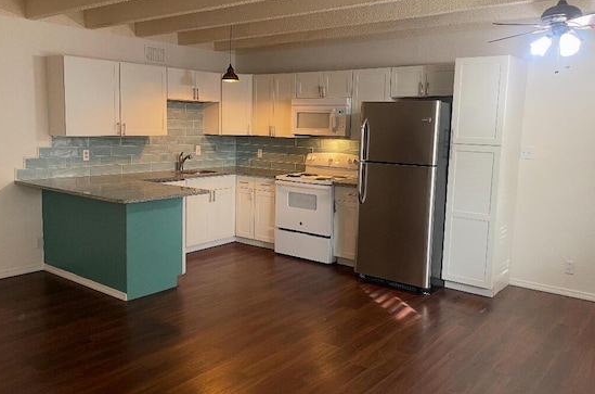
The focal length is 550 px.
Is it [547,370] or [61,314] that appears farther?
[61,314]

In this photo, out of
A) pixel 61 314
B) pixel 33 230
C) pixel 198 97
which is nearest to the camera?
pixel 61 314

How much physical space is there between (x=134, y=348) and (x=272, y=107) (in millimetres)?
3790

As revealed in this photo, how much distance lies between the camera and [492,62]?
4.77 metres

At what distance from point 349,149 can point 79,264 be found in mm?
3157

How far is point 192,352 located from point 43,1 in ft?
10.9

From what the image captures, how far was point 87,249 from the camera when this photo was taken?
4911mm

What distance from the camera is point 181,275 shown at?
17.3 feet

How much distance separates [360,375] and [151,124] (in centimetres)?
367

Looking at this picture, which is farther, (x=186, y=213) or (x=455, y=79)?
(x=186, y=213)

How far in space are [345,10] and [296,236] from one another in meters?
2.46

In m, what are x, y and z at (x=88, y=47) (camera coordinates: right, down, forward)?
(-2.13, -1.52, 5.57)

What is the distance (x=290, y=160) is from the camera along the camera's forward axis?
22.8 ft

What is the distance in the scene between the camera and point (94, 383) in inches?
125

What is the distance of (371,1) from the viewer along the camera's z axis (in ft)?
13.4

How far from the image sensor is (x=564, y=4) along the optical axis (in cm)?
287

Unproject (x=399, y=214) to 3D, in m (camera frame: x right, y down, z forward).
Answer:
(0.95, 0.16, 5.15)

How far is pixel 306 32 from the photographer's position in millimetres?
5951

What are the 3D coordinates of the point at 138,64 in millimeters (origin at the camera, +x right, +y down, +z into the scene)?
(-1658, -1375, 5705)

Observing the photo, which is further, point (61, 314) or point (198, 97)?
point (198, 97)

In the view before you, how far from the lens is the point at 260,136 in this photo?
708cm

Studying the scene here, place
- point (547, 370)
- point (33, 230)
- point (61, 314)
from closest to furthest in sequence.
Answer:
point (547, 370) → point (61, 314) → point (33, 230)

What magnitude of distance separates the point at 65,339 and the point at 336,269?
2897 millimetres
